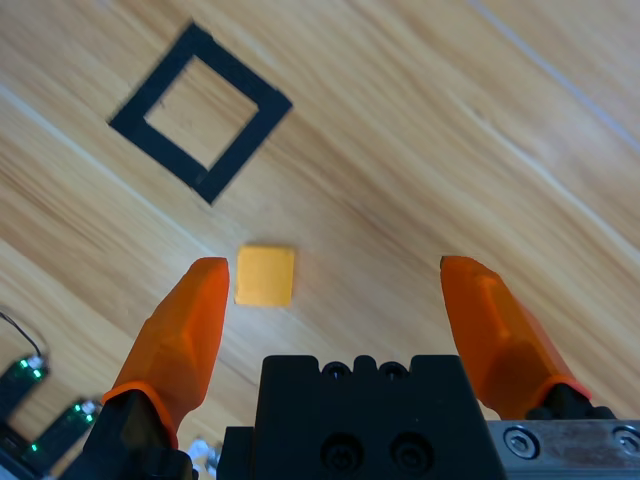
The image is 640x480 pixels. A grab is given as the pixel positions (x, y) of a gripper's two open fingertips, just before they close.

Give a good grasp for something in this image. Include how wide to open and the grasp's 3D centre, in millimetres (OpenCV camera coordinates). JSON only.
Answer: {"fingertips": [[228, 269], [306, 276]], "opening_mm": 60, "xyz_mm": [-40, 19, 297]}

